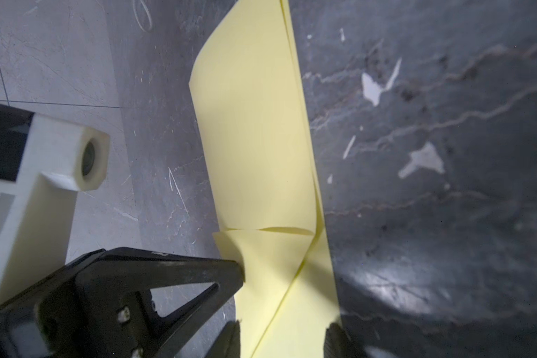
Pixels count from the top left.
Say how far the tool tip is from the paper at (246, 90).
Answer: about 4.1 in
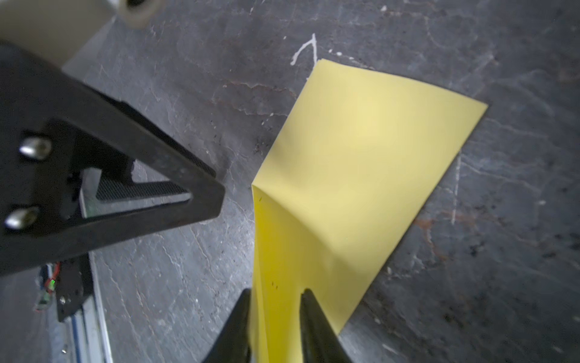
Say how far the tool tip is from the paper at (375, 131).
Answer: about 4.0 in
